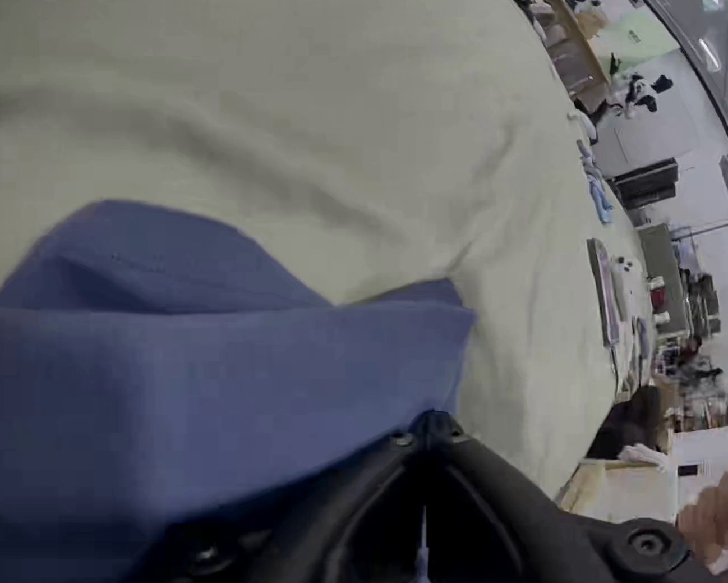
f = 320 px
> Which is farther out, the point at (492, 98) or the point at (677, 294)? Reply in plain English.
The point at (677, 294), I'd say.
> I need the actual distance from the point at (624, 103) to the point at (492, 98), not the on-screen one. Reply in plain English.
It comes to 389.0cm.
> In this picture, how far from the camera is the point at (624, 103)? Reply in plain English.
I'd say 229.6cm.
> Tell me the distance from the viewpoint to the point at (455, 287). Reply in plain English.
I'd estimate 16.1cm.
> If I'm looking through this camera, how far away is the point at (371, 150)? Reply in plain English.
I'd estimate 13.9cm.
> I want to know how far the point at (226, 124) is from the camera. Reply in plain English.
Approximately 9.7cm.
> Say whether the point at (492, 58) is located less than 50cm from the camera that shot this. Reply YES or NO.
YES.
